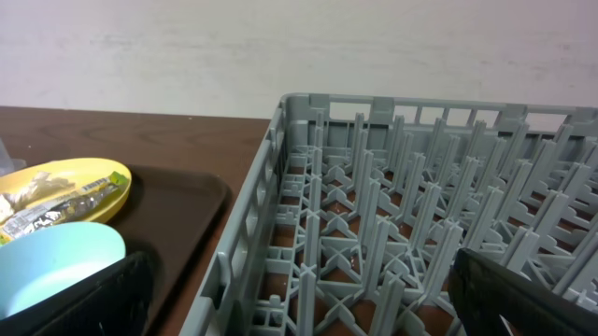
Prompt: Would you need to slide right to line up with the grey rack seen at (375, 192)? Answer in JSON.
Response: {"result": true}

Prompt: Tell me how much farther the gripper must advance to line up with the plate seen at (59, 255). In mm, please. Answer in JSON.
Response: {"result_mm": 141}

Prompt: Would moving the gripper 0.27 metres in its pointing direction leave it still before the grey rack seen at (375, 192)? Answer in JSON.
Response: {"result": false}

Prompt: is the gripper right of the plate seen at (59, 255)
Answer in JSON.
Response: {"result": true}

